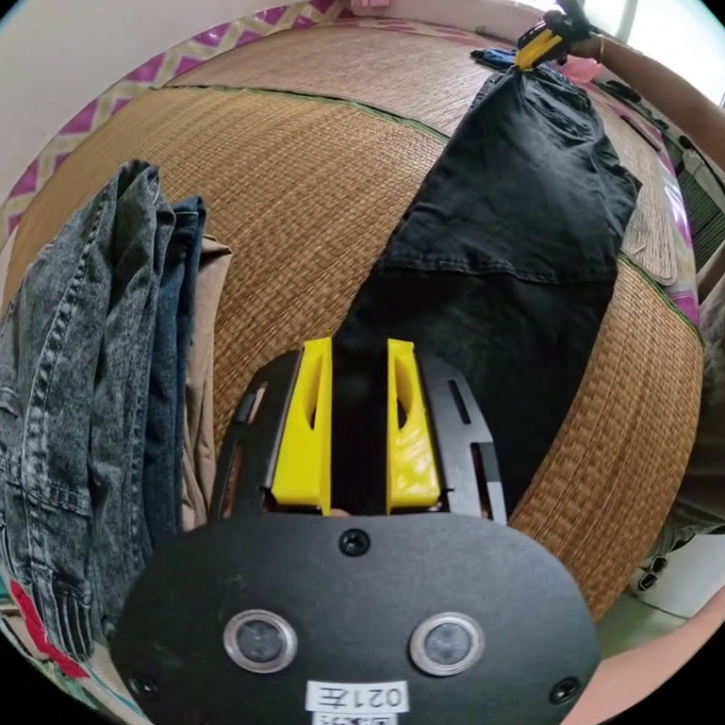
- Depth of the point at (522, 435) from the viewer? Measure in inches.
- 8.8 inches.
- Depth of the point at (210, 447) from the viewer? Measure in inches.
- 9.2 inches.
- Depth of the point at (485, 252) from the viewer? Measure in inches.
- 10.6 inches.
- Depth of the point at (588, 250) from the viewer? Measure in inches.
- 10.4 inches.
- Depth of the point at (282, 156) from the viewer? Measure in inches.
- 13.5 inches.
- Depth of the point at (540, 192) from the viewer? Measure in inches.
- 11.8 inches.
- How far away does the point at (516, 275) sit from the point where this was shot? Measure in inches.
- 10.3 inches.
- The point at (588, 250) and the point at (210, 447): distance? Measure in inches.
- 20.5 inches.
